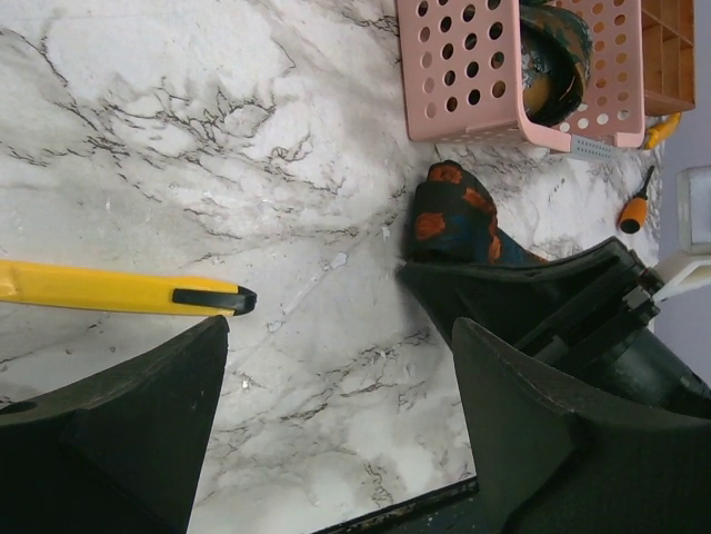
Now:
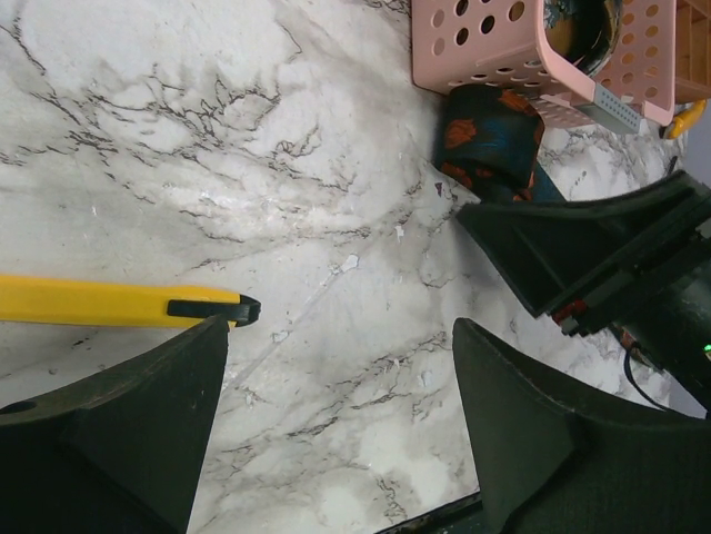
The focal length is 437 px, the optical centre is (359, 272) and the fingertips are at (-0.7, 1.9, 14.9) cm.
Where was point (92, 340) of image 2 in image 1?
[105, 324]
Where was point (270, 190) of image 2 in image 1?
[266, 192]
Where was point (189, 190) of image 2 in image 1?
[192, 191]
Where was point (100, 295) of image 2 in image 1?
[113, 282]
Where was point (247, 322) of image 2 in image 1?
[244, 311]
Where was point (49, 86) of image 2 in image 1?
[70, 96]
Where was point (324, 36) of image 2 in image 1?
[316, 52]
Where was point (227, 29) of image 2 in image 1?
[227, 46]
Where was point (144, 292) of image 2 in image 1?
[152, 281]
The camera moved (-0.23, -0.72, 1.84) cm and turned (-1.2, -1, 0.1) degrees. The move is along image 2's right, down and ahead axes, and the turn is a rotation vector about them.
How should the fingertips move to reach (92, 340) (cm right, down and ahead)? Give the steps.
In image 1: (105, 324)
Lens distortion: small
With the camera's turn undone = (105, 324) rotated by (1.2, 1, -0.1) degrees = (116, 315)
Parallax in y = 315 - 340 = -25 px
Pixels from centre = 315 - 272 = 43 px
Depth = (focal length * move down - pixels from centre * move ahead) / parallax = (437 * (-0.72) - 43 * 1.84) / (-25) = (-314.64 - 79.12) / (-25) = -393.76 / (-25) = 15.8 cm
Right of the camera: about -9.8 cm
Down from the camera: about 2.5 cm
From the fingertips = (right, down, depth) - fingertips = (-9.8, 2.5, 15.8) - (-0.7, 1.9, 14.9) = (-9.1, 0.6, 0.9) cm
Would the fingertips close on that exact spot? no
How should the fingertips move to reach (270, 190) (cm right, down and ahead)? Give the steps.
In image 1: (266, 192)
Lens distortion: small
With the camera's turn undone = (266, 192) rotated by (1.2, 1, -0.1) degrees = (273, 183)
Parallax in y = 183 - 190 = -7 px, too small to triangulate
Estimated depth: about 19.8 cm
Right of the camera = (x - centre x) * depth / focal length = (270 - 359) * 19.8 / 437 = -4.0 cm
Down from the camera = (y - centre y) * depth / focal length = (190 - 272) * 19.8 / 437 = -3.7 cm
From the fingertips = (right, down, depth) - fingertips = (-4.0, -3.7, 19.8) - (-0.7, 1.9, 14.9) = (-3.3, -5.6, 4.9) cm
Would the fingertips close on that exact spot? no
